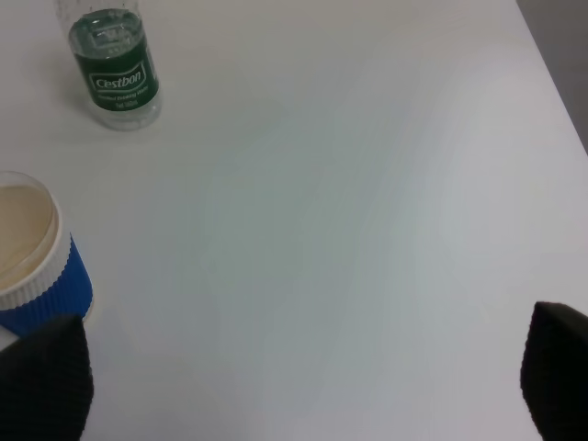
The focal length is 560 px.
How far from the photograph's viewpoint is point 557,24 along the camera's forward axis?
64.4 centimetres

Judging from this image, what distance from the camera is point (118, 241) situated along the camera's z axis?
386mm

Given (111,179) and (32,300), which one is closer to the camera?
(32,300)

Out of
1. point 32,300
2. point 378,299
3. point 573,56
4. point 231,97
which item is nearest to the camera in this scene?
point 32,300

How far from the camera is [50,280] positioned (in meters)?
0.300

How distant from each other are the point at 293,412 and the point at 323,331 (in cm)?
5.5

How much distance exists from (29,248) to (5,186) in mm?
38

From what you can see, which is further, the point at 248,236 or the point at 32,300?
the point at 248,236

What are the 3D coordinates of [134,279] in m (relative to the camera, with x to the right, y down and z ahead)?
(-0.105, 0.039, 0.368)

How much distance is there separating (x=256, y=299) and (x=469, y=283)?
0.478ft

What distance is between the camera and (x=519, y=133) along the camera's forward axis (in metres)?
0.481

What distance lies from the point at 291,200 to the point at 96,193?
0.466 feet

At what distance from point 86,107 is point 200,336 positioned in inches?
9.17

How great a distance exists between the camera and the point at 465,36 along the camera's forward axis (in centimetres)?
56.4

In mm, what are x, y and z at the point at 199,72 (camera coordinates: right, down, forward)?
(-86, -133, 503)

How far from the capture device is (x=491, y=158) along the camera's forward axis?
46.1cm

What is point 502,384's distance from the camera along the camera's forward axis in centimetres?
34.2

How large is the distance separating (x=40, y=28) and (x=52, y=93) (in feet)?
0.307

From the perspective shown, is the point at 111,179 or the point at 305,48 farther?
the point at 305,48

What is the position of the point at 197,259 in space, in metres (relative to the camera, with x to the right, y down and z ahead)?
(-0.067, 0.026, 0.381)

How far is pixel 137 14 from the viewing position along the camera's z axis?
41.4 centimetres

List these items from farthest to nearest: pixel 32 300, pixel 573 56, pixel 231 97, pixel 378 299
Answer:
1. pixel 573 56
2. pixel 231 97
3. pixel 378 299
4. pixel 32 300

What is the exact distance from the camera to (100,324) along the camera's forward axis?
34.7 centimetres
